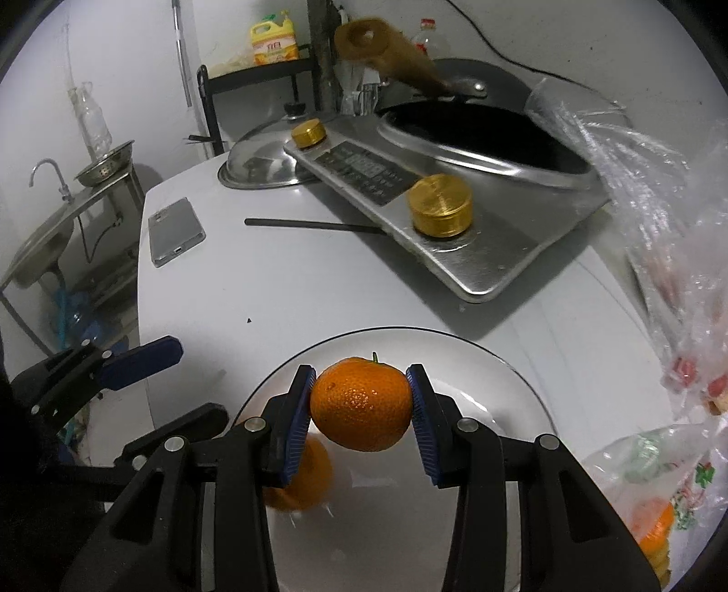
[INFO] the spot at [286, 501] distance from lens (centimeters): 9.4
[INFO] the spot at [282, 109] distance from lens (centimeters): 87.5
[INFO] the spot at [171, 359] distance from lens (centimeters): 13.6
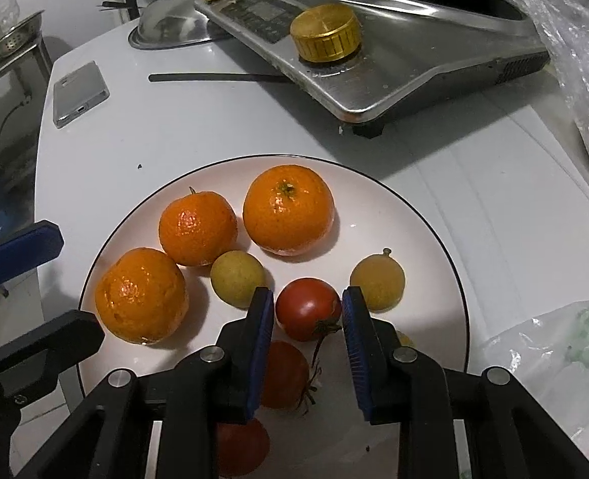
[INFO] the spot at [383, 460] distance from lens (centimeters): 9.6
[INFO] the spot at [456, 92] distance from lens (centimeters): 22.7
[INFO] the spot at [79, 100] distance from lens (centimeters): 28.4
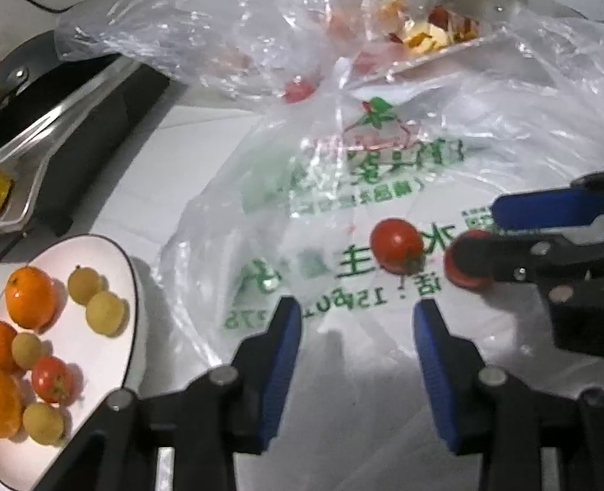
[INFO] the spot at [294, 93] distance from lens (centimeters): 30.3
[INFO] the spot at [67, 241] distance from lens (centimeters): 22.2
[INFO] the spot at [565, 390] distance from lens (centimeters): 11.4
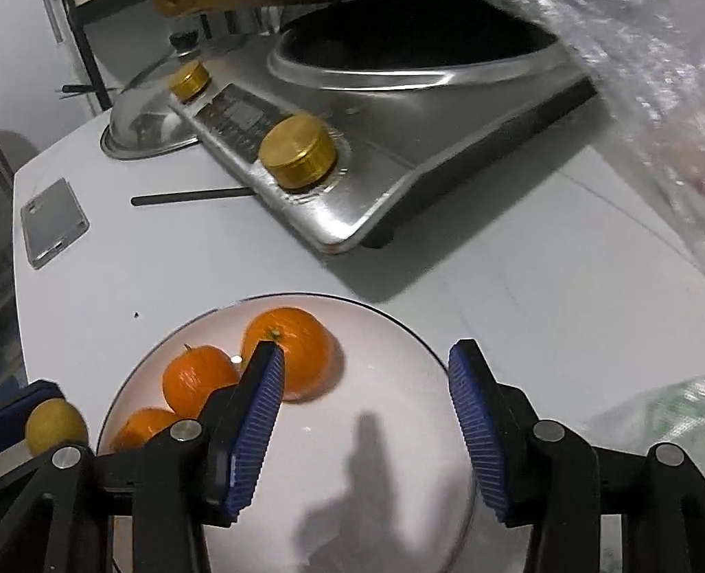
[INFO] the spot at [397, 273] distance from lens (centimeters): 26.2
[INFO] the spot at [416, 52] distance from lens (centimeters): 26.4
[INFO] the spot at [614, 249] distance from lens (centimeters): 24.1
